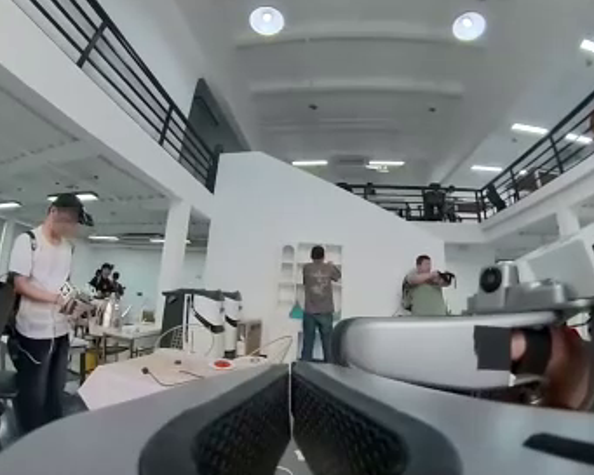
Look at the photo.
- camera depth of the surface at (x=260, y=140): 6.74 metres
- the surface at (x=244, y=115) distance from viewpoint: 5.59 metres
- range to the surface at (x=263, y=315): 3.64 metres
- the surface at (x=471, y=96) depth value: 5.09 metres
- the surface at (x=279, y=307) camera range: 3.67 metres
